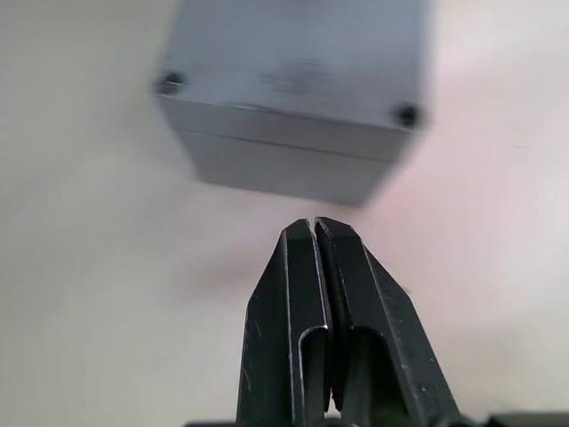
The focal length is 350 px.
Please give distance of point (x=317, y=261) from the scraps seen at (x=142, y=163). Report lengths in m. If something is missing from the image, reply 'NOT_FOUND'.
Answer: NOT_FOUND
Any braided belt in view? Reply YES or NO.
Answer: NO
How far away from the viewer does point (x=330, y=331) sit, in m?
Answer: The camera is separated from point (x=330, y=331) by 0.06 metres.
